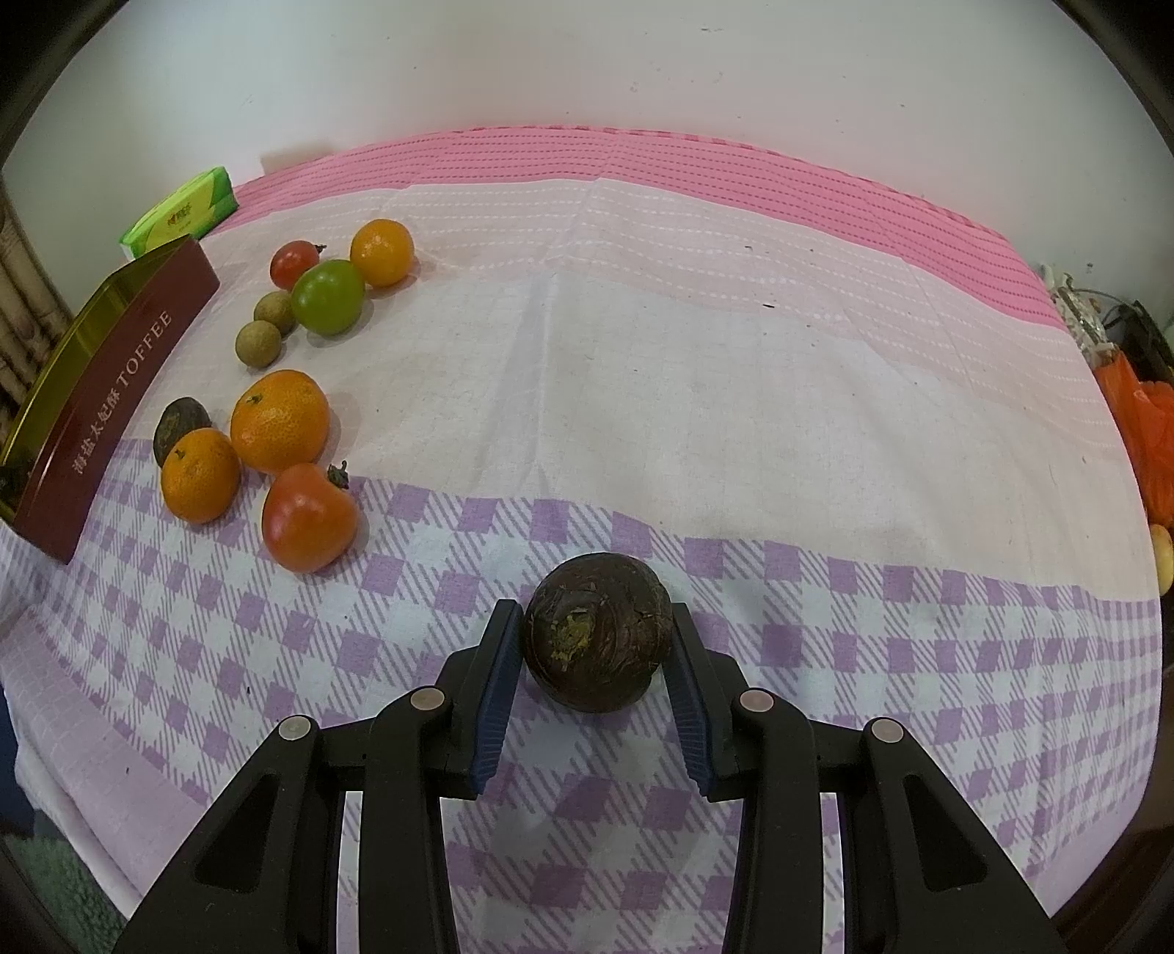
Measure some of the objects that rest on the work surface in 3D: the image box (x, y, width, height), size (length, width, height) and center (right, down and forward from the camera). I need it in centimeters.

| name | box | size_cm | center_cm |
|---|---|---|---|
| dark green oval fruit | [521, 553, 153, 160] | [3.8, 3.4, 2.6] | [0.2, 4.1, 11.1] |
| red-orange tomato | [261, 461, 98, 112] | [3.3, 2.9, 2.7] | [-8.6, 1.5, 12.4] |

